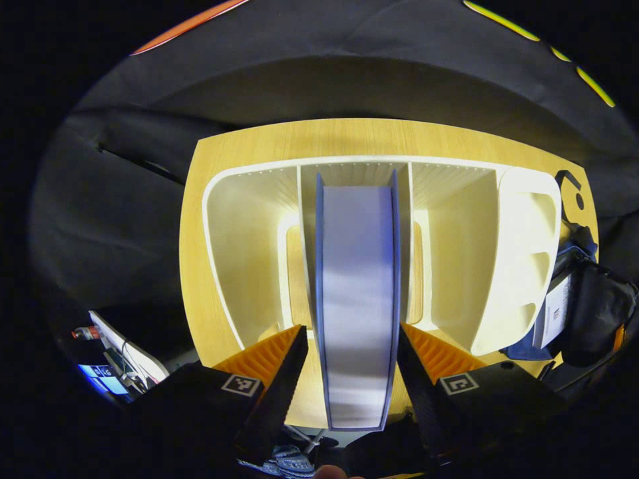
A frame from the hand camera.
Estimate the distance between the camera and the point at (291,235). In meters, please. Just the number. 0.299
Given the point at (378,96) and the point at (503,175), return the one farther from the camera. point at (378,96)
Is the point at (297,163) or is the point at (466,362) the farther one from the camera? point at (297,163)
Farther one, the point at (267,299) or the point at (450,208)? point at (267,299)
